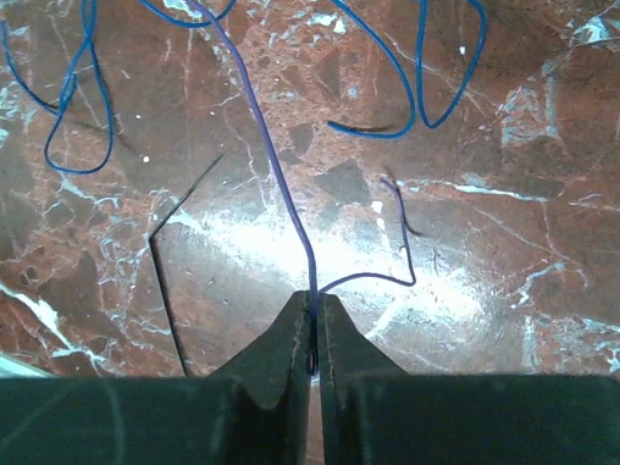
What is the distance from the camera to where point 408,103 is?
22.6 centimetres

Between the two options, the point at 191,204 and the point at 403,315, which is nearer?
the point at 403,315

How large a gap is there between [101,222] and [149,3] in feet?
0.459

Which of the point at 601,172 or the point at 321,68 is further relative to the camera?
the point at 321,68

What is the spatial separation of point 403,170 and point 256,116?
0.080 metres

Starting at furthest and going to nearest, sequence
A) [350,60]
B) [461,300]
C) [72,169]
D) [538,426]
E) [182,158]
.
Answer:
[72,169] > [182,158] > [461,300] > [350,60] > [538,426]

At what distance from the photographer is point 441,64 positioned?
0.705 feet

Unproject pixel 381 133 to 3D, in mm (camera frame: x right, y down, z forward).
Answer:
(34, -48, 232)

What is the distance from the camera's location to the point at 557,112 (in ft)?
0.676

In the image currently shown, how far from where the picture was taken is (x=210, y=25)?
0.244 m

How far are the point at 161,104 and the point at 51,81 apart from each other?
76 millimetres

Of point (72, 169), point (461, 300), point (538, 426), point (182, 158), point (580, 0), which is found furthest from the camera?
point (72, 169)

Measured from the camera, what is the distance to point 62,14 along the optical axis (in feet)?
0.886

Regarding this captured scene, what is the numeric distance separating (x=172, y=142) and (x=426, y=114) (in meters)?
0.142

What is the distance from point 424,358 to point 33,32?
29.4 cm

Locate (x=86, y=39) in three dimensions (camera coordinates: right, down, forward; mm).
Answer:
(-126, -108, 271)

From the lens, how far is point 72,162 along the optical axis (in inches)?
12.01

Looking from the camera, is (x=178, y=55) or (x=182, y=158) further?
(x=182, y=158)

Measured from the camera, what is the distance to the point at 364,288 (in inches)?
10.55

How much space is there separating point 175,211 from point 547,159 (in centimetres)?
20.5

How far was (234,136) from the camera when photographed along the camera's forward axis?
261 millimetres

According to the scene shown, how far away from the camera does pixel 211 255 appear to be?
0.966 ft

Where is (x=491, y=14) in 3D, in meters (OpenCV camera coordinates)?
(0.077, -0.093, 0.202)
